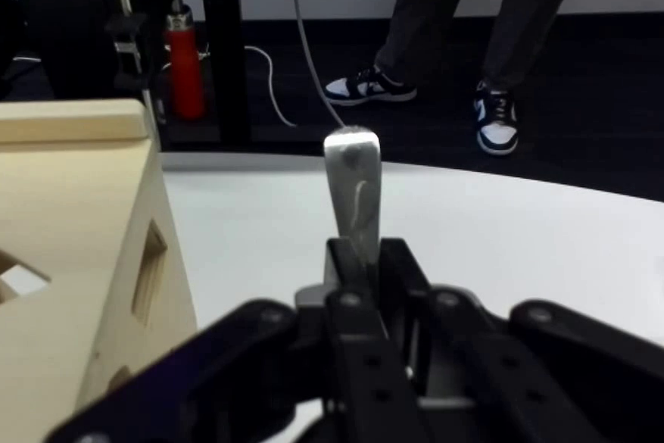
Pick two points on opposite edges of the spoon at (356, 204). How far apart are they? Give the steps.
True size ≈ 1.5 cm
Edges: (334, 206), (379, 203)
Apparent size = √((379 − 334)² + (206 − 203)²) = 45 px
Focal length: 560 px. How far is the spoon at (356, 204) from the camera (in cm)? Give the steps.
Depth = focal length × true size / apparent size = 560 × 1.5 / 45 = 18.7 cm
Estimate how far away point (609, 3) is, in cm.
195.2
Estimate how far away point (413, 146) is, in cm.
159.2
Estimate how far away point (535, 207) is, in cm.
34.5
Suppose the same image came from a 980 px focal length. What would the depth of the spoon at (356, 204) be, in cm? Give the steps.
Depth = focal length × true size / apparent size = 980 × 1.5 / 45 = 32.7 cm
